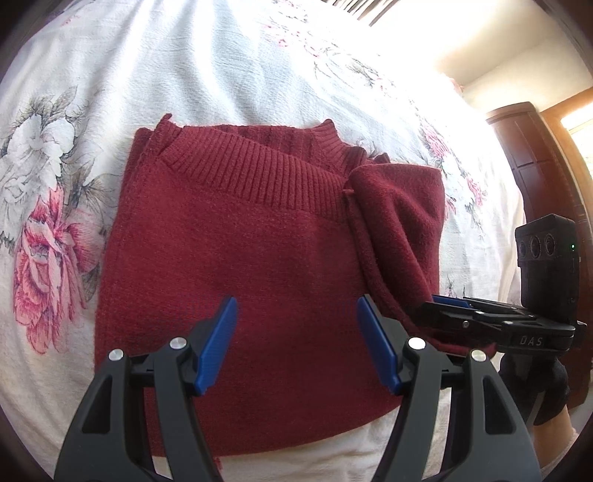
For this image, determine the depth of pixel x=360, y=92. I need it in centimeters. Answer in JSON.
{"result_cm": 37.6}

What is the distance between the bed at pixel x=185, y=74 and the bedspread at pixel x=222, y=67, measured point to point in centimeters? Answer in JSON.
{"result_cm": 6.0}

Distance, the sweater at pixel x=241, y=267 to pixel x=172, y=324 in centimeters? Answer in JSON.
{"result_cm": 6.5}

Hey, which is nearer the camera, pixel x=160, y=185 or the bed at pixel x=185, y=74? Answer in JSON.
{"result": "pixel x=160, y=185"}

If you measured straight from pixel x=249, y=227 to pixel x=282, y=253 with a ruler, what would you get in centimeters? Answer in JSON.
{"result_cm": 3.3}

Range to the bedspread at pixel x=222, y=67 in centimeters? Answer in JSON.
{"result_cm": 23.5}

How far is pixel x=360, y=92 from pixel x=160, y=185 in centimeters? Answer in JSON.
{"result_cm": 42.0}

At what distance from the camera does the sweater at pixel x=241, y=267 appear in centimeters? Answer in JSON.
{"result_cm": 16.2}

